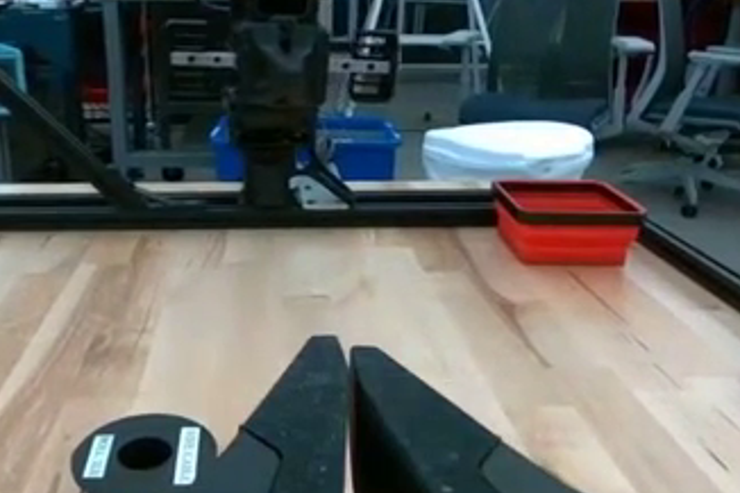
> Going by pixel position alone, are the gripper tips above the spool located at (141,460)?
yes
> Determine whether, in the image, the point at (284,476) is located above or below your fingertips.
below
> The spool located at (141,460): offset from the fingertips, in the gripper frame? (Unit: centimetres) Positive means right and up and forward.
[-7.6, -16.0, 19.3]
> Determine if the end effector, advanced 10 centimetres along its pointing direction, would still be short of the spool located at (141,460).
yes
